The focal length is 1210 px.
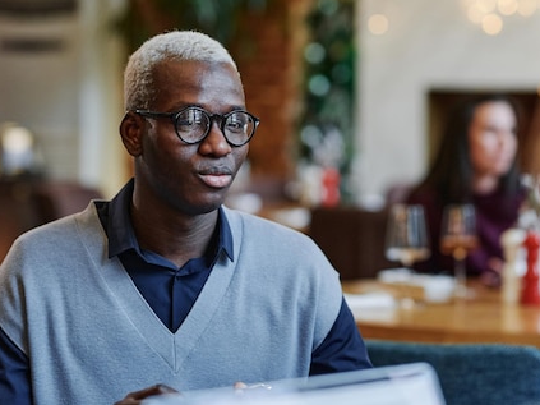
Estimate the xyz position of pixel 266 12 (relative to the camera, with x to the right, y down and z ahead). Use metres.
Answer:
(-0.02, -1.23, 7.86)

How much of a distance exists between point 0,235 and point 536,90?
3.45m

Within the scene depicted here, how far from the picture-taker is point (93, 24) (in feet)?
26.8

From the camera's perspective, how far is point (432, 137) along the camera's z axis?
8010 mm

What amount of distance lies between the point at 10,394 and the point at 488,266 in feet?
7.47

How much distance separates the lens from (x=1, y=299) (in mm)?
1702

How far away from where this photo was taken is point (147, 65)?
5.77ft

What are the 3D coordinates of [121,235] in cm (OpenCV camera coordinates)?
(-21, 5, 175)

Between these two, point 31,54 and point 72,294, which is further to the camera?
point 31,54

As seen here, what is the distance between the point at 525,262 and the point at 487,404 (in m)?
1.20

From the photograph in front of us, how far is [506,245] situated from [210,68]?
168cm

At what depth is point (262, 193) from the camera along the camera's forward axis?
6704 millimetres

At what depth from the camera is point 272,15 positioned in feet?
25.9

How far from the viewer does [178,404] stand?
1022 mm

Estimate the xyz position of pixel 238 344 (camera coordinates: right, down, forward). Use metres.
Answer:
(-0.05, 0.20, 1.71)

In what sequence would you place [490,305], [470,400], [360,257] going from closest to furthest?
[470,400]
[490,305]
[360,257]

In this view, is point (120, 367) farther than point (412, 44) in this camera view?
No

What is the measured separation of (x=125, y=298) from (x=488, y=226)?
7.29ft

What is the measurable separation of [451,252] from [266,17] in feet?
15.2

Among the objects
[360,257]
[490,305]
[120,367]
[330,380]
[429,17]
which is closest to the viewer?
[330,380]

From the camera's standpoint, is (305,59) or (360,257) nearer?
(360,257)

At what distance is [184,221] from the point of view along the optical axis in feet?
5.78

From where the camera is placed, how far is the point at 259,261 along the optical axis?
5.88ft
